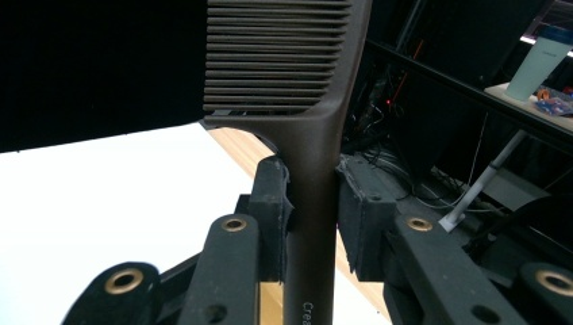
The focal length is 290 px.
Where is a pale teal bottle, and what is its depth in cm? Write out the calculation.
Position in the image: (554, 44)
Endpoints: (527, 56), (551, 70)
Span in the image = √((551 - 527)² + (70 - 56)²) = 28 px
Actual span ≈ 7.6 cm
Distance from the camera = focal length × actual span / span in the image = 290 × 7.6 / 28 = 78.7 cm
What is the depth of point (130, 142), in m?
0.433
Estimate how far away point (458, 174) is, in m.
1.626
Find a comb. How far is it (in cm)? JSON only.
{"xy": [285, 44], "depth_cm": 7.9}
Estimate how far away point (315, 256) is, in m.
0.092
